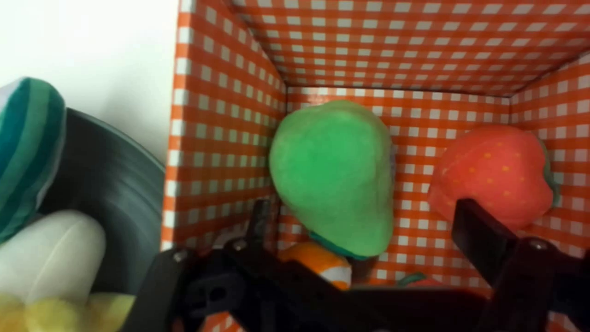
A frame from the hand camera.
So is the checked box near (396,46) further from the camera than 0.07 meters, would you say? Yes
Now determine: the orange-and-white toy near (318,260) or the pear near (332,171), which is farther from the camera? The orange-and-white toy
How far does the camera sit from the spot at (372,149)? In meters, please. 0.147 meters
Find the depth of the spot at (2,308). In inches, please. 6.1 inches
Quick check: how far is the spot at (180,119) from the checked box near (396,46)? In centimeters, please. 9.9 centimeters
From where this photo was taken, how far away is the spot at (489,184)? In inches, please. 6.1 inches
